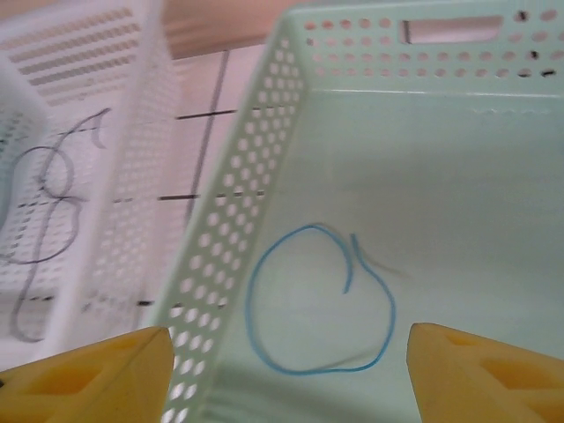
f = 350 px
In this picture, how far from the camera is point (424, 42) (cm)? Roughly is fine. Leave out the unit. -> 27
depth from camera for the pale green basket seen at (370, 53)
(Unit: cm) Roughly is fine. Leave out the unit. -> 29
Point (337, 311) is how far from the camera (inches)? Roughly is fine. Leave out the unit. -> 10
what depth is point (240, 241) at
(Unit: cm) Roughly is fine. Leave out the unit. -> 26
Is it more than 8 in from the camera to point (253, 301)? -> yes
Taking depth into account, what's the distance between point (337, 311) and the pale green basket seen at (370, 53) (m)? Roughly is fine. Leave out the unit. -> 0.21
